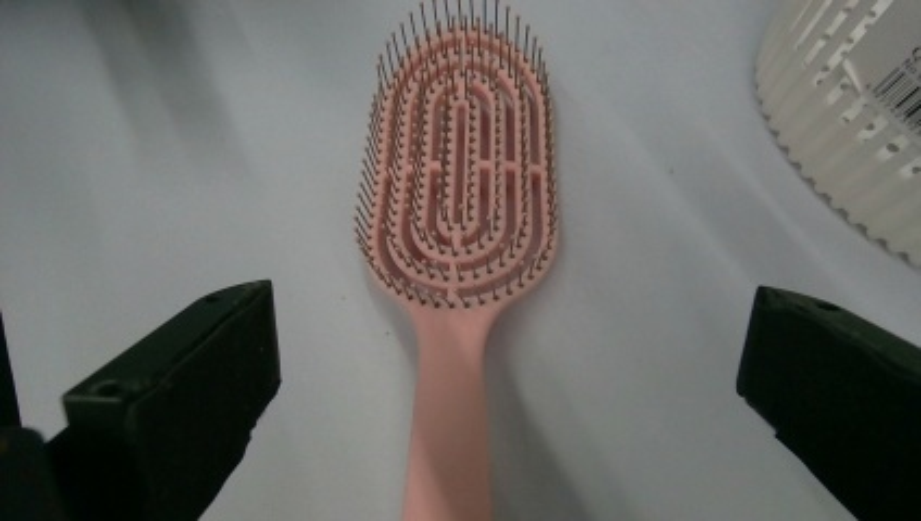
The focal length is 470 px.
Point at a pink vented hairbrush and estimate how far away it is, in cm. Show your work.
Location: (459, 231)
Edges: (368, 260), (550, 260)
Span in pixels = 550 - 368 = 182 px
Real span ~ 6.4 cm
Distance = focal length * real span / span in pixels = 470 * 6.4 / 182 = 16.5 cm
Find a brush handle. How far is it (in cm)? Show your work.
Location: (446, 496)
Edges: (413, 417), (487, 417)
Span in pixels = 487 - 413 = 74 px
Real span ~ 2.2 cm
Distance = focal length * real span / span in pixels = 470 * 2.2 / 74 = 14.0 cm
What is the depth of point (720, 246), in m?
0.171
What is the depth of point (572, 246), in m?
0.176
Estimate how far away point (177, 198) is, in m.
0.197
